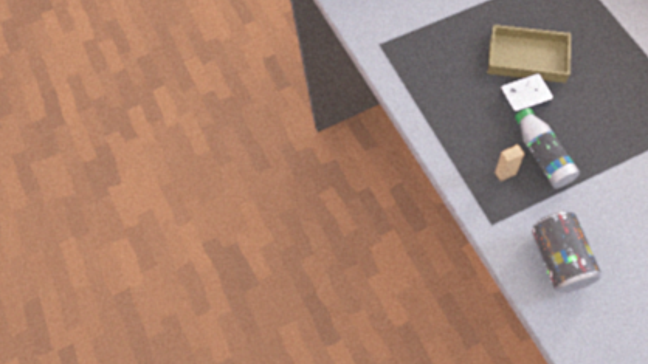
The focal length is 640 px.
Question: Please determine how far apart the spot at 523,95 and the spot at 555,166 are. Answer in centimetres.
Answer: 15.8

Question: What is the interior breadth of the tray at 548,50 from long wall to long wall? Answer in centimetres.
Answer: 8.7

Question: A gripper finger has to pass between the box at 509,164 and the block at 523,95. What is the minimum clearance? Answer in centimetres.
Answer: 9.7

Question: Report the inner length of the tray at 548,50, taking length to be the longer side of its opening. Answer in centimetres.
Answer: 13.7

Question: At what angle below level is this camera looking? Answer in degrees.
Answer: 63

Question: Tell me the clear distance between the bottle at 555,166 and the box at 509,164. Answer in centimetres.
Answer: 3.7

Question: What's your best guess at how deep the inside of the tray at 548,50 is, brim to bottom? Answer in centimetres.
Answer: 2.2

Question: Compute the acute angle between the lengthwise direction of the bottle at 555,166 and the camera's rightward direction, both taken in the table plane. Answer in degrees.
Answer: 68

